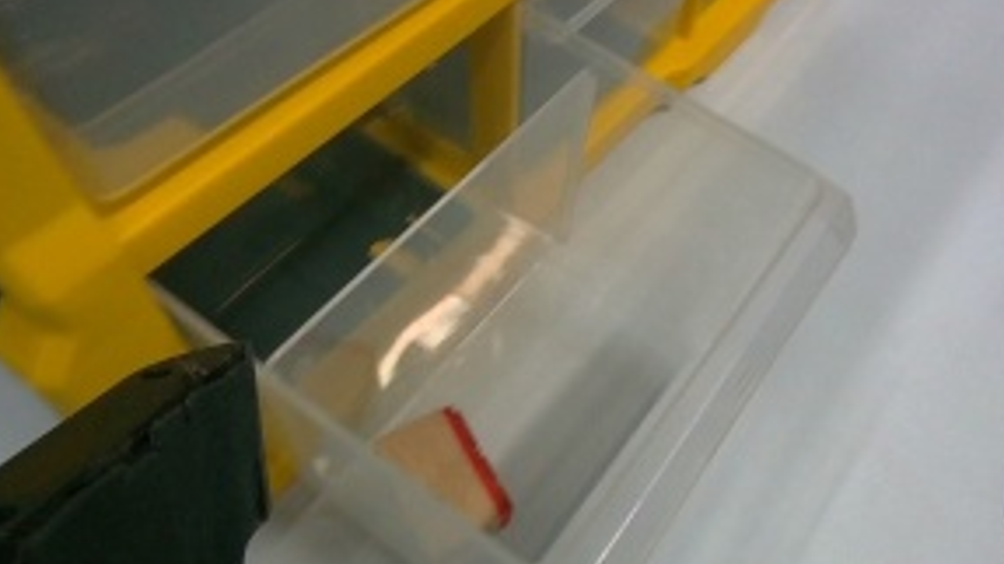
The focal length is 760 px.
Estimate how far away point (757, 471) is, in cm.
25.2
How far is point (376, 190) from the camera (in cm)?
26.8
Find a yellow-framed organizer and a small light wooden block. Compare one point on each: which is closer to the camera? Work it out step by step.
Yellow-framed organizer: pixel (64, 250), depth ≈ 12.0 cm
Small light wooden block: pixel (428, 446), depth ≈ 20.3 cm
Compare the depths: 12.0 < 20.3
Closer: yellow-framed organizer
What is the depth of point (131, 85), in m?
0.123
